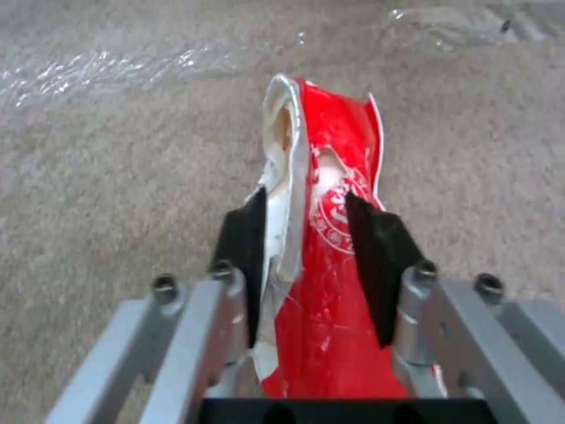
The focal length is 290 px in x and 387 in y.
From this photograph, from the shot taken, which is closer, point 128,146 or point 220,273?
point 220,273

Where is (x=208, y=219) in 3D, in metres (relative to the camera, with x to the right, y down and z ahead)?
(-0.047, 0.003, 0.183)

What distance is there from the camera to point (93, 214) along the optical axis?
0.602 feet

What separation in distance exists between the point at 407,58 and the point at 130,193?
0.785 ft

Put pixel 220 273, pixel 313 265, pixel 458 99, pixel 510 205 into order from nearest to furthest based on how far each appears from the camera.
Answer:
pixel 220 273
pixel 313 265
pixel 510 205
pixel 458 99

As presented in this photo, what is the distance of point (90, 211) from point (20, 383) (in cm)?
7.7

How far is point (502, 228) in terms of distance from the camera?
0.181m

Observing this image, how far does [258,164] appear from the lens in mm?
201

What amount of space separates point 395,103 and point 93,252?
0.226 metres

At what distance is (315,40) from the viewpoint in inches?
10.26

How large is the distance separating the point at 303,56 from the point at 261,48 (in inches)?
1.51

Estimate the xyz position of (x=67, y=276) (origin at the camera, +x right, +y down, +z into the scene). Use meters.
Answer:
(-0.126, 0.027, 0.166)

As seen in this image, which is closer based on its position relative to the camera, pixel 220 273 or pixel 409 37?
pixel 220 273

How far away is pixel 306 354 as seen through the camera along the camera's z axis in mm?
111

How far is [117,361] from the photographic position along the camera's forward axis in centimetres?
6.0

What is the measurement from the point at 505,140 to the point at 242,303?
0.228 meters

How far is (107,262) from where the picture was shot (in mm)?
170

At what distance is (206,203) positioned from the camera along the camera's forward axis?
188 millimetres

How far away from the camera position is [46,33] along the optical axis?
265mm

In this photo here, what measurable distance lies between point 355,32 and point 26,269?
283 mm

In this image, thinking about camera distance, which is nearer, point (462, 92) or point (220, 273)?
point (220, 273)

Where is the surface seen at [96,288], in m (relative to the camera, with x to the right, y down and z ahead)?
(-0.107, 0.032, 0.163)

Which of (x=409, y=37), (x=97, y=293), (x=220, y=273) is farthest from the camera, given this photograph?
(x=409, y=37)
